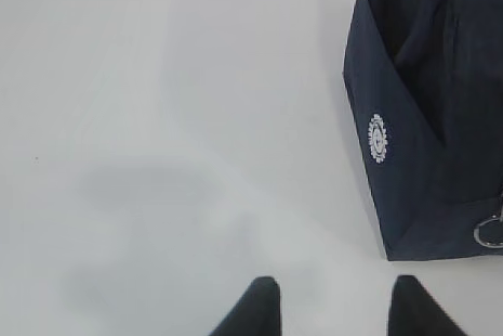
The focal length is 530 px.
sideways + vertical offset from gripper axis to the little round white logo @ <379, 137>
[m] right 0.033 m, then down 0.032 m
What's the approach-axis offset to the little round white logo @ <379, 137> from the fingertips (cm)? about 24.3 cm
